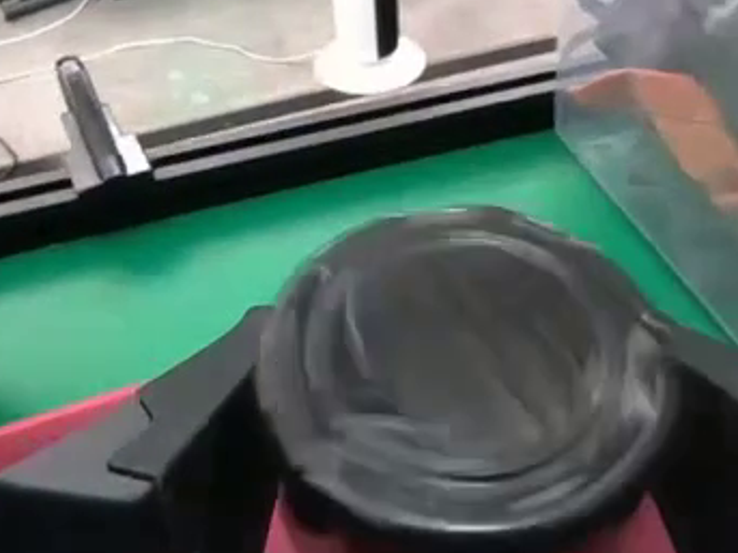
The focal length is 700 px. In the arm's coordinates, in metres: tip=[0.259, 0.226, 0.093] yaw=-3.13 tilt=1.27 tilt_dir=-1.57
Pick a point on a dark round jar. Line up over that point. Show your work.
Dark round jar: at (459, 364)
Spot straight below the gripper: (452, 343)
Error right in the image ≈ -0.003 m
Error up in the image ≈ -0.024 m
Image right, in the arm's axes = (cos(yaw), sin(yaw)) = (cos(-3.13), sin(-3.13)) = (-1.000, -0.012)
Image up, in the arm's axes = (-sin(yaw), cos(yaw)) = (0.012, -1.000)
Move = error right · image right + error up · image up = -0.003 · (-1.000, -0.012) + (-0.024) · (0.012, -1.000) = (0.003, 0.024) m
New position = tip + move = (0.259, 0.226) + (0.003, 0.024) = (0.262, 0.250) m
Distance to move = √(0.003² + 0.024²) = 0.024 m
Lined up before moving (within 0.02 m)? 0.024 ≥ 0.02, so no
